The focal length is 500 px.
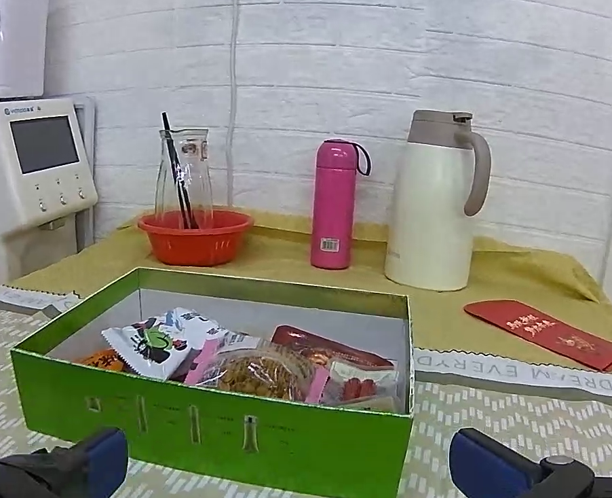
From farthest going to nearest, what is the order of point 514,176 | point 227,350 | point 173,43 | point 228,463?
point 173,43
point 514,176
point 227,350
point 228,463

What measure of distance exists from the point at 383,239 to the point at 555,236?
0.290 meters

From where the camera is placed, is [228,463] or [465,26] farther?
[465,26]

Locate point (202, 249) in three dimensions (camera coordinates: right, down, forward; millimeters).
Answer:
(-152, -1, 736)

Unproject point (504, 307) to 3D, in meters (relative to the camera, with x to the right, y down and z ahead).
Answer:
(0.268, 0.074, 0.645)

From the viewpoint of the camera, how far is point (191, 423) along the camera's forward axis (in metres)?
0.289

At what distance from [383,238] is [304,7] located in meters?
0.407

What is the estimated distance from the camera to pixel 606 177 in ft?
2.371

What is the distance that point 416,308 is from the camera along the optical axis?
0.634 meters

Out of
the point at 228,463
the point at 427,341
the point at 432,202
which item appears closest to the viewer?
the point at 228,463

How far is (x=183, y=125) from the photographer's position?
87.4 centimetres

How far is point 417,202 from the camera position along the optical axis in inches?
27.69

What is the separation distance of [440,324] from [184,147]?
1.455ft

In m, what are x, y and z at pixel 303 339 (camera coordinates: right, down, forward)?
(-0.002, 0.071, 0.397)

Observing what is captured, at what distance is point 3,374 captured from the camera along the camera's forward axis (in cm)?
39.7

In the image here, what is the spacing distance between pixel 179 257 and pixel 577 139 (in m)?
0.656

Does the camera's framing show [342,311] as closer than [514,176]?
Yes

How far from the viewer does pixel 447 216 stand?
0.688m

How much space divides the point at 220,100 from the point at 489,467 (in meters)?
0.829

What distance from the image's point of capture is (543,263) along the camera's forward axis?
752mm

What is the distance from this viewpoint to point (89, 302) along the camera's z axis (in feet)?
1.351

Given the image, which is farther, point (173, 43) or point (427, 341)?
point (173, 43)

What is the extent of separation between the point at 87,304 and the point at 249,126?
1.698 ft
